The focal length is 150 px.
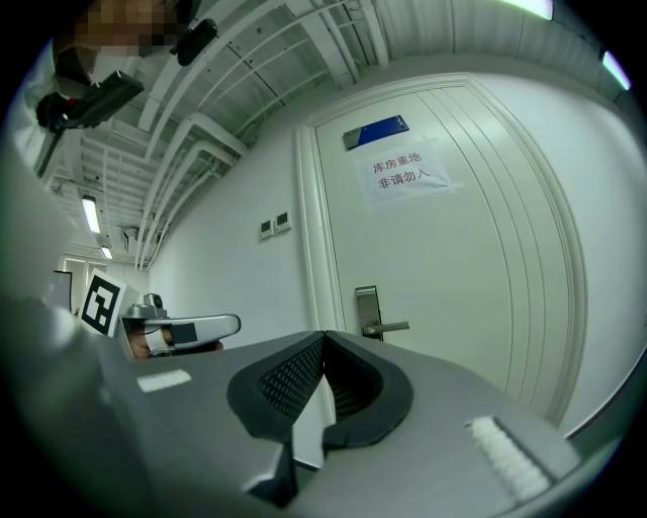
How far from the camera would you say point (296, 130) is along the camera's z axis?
2.295ft

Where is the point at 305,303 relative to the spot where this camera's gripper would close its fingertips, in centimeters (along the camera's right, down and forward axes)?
(-7.2, 12.4, 47.8)

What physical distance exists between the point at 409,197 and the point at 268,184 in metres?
0.706

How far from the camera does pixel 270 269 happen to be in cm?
69.0

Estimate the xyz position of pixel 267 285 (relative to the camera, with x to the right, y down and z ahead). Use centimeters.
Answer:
(-27.7, 13.1, 69.1)

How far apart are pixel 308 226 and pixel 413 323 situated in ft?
1.652

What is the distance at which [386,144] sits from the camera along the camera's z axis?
49.6 cm

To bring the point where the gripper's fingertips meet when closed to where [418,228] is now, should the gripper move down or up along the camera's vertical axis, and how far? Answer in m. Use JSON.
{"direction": "up", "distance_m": 0.147}

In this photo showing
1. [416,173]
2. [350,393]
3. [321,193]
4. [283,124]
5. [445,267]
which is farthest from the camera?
[283,124]

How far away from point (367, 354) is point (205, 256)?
140.5cm

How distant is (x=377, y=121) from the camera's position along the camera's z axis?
1.691ft

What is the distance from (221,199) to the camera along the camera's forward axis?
3.364 ft

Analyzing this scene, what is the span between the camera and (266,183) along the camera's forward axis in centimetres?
77.8

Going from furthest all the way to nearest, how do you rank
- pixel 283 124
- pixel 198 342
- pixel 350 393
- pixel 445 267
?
pixel 283 124, pixel 445 267, pixel 198 342, pixel 350 393

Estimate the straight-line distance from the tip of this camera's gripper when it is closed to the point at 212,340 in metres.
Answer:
0.124

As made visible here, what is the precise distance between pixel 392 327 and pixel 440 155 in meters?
0.598

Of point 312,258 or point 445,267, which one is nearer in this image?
point 445,267

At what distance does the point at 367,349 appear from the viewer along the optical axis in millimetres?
79

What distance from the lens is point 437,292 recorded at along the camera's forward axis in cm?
39.0

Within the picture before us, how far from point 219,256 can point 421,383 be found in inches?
46.45

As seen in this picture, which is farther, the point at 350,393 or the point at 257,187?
the point at 257,187

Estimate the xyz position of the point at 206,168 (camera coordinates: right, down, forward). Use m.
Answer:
(-1.079, -0.813, 1.058)

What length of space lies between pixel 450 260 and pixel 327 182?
53.8 centimetres

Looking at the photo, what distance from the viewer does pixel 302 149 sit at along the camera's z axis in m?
0.659

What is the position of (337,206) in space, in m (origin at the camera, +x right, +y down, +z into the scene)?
(0.043, -0.198, 0.573)

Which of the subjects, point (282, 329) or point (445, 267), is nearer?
point (445, 267)

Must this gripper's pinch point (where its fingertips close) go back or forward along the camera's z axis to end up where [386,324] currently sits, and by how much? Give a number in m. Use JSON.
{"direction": "forward", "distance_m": 0.302}
